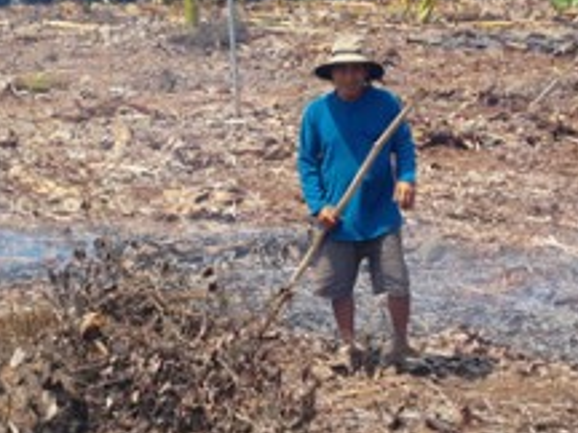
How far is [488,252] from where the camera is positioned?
8.93m

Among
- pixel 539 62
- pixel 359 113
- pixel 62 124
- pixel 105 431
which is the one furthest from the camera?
pixel 539 62

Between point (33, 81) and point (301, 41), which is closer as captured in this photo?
point (33, 81)

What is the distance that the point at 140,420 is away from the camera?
5448 millimetres

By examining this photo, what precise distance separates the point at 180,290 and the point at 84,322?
1.90 ft

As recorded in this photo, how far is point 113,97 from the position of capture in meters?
15.1

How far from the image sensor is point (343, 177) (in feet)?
21.2

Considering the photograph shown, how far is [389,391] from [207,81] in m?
10.7

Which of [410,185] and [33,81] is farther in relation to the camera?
[33,81]

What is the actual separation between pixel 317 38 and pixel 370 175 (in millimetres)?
14395

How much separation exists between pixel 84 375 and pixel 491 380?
6.56 ft

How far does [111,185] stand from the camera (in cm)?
1100

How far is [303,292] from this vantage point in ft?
26.1

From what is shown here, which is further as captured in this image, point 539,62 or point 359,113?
point 539,62

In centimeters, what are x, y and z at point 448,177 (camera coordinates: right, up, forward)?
(131, 32, 1146)

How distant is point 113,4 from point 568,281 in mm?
20449

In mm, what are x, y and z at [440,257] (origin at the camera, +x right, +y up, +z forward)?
(965, -268, 8872)

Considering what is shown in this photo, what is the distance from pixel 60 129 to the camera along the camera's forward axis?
13.2 m

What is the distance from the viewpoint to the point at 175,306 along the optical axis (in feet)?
19.3

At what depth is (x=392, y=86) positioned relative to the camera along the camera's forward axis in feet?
53.2

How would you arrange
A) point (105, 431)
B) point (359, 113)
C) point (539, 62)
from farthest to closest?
point (539, 62) → point (359, 113) → point (105, 431)

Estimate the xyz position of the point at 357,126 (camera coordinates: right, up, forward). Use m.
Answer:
(0.31, 0.42, 6.44)

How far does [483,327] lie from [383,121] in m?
1.43
